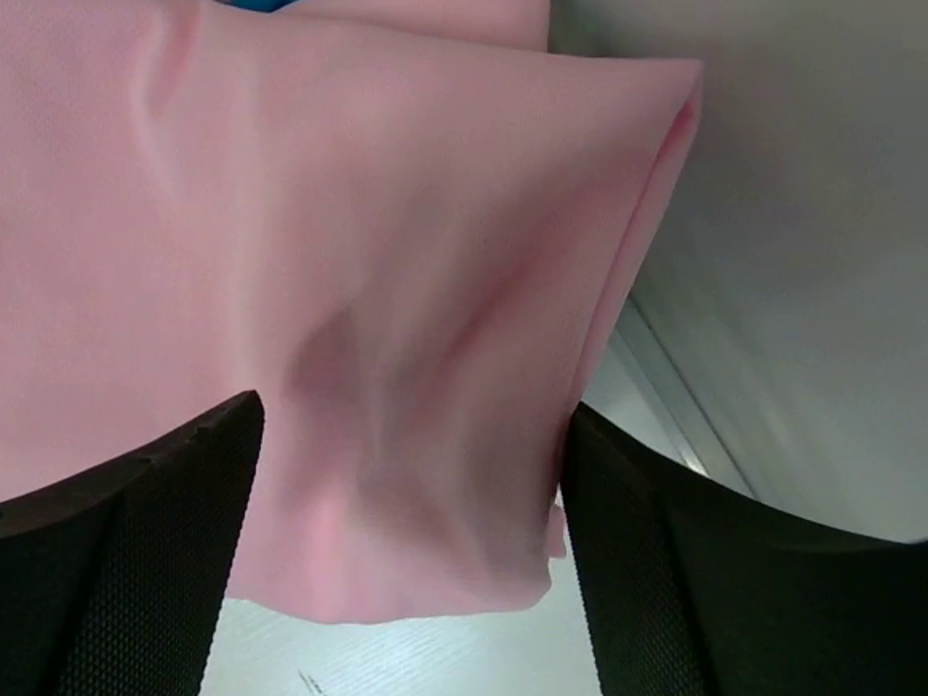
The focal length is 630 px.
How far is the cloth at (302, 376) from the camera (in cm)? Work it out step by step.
Actual span ≈ 17.4 cm
Opposite edges: (302, 0), (302, 615)
Apparent span = 615 - 0 = 615 px
Distance = focal length * actual span / apparent span = 630 * 17.4 / 615 = 17.8 cm
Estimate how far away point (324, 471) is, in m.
0.167
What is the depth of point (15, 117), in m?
0.168
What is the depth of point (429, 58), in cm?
14.1
